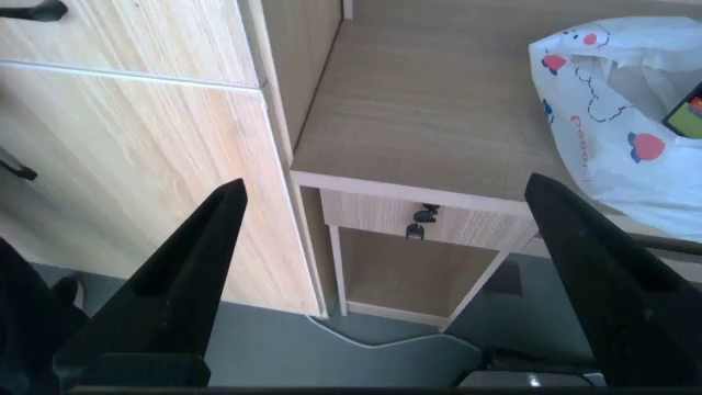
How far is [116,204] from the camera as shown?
59.2cm

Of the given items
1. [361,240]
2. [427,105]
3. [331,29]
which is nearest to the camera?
[427,105]

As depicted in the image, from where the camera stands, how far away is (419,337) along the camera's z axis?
1.017 metres

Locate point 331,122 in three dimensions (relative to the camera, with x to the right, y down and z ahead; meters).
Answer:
(-0.023, -0.109, 0.471)

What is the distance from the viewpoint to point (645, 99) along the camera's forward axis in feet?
1.619

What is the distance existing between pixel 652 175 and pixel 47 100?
25.12 inches

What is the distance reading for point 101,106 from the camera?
39.7 centimetres

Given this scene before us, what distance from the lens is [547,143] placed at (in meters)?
0.454

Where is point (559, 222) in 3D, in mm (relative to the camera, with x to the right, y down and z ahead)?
(64, 5, 109)

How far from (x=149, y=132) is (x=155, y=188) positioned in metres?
0.130

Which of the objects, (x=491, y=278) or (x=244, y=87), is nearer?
(x=244, y=87)

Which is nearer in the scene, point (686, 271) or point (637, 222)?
point (637, 222)

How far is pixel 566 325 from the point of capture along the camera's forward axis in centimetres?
103.0

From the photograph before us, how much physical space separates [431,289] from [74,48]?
87.0cm

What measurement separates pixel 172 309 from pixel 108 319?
12 mm

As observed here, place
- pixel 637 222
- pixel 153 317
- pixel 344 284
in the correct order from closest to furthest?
pixel 153 317, pixel 637 222, pixel 344 284

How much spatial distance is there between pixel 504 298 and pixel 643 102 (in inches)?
28.24

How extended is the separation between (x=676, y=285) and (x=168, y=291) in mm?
117

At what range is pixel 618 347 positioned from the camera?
0.084 meters

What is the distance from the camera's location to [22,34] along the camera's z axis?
33.2cm

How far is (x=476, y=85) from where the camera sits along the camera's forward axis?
20.26 inches

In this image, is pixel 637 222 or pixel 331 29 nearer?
pixel 637 222

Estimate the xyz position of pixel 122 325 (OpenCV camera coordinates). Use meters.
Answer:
(-0.047, 0.025, 0.074)
